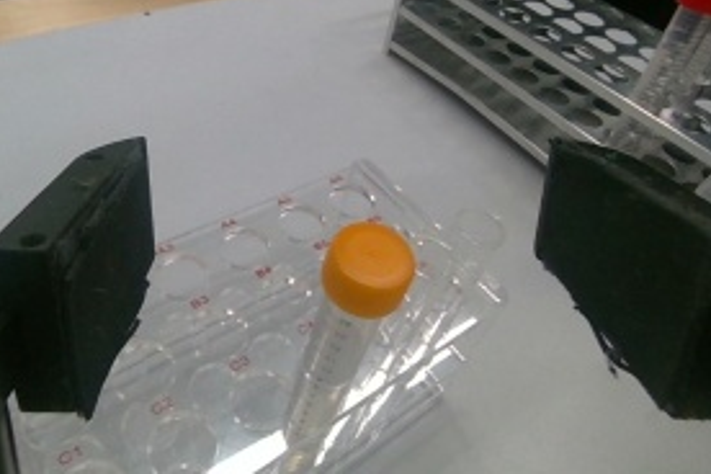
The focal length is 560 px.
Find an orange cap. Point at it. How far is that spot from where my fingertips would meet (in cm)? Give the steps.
Where the fingertips would meet: pixel (338, 175), depth ≈ 11.2 cm
Orange cap: pixel (369, 256), depth ≈ 13.0 cm
Ahead = object depth - fingertip depth = 13.0 - 11.2 = 1.8 cm
Right of the fingertips ≈ 0.9 cm
Down from the fingertips ≈ 1.9 cm
Total distance = √(ahead² + right² + down²) = √(1.8² + 0.9² + 1.9²) = 2.8 cm
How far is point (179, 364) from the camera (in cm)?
16.1
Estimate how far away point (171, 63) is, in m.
0.393
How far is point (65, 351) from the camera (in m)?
0.068
